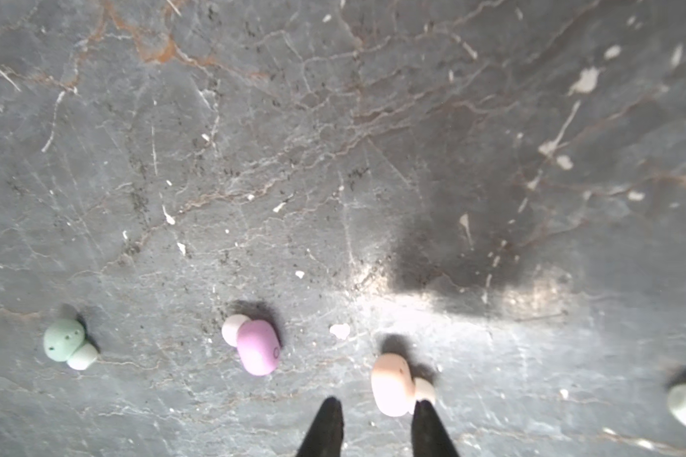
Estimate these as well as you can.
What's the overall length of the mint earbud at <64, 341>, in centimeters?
I'd guess 3 centimeters.
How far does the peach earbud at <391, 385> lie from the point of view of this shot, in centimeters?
It's 12 centimeters away.
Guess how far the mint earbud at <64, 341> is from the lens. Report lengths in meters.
Estimated at 0.17 meters.
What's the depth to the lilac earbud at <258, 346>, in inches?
Close to 5 inches.
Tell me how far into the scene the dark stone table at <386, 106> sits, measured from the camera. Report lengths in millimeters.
103 millimeters from the camera.
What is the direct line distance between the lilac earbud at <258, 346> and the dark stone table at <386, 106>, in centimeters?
That's roughly 10 centimeters.
